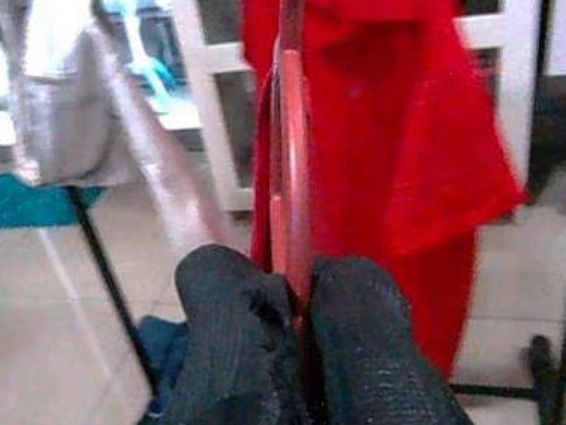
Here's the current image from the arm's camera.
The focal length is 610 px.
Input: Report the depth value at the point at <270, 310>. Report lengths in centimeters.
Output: ~7.5 centimeters.
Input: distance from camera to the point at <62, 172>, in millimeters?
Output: ~700 millimeters.
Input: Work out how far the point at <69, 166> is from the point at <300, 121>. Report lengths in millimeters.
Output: ~656 millimeters.
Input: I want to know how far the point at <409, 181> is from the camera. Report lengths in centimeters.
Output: ~56.2 centimeters.
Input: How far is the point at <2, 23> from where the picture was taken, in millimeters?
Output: ~708 millimeters.
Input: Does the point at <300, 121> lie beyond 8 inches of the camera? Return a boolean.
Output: False
